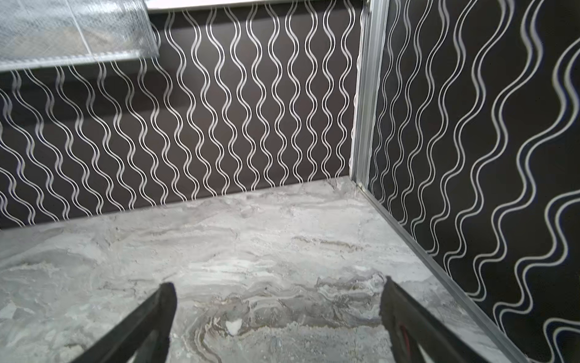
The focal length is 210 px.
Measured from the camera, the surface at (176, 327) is 27 cm away.
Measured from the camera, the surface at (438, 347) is 7 cm away.
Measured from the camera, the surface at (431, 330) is 7 cm away.
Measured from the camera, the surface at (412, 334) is 8 cm away.
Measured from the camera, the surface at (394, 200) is 49 cm away.
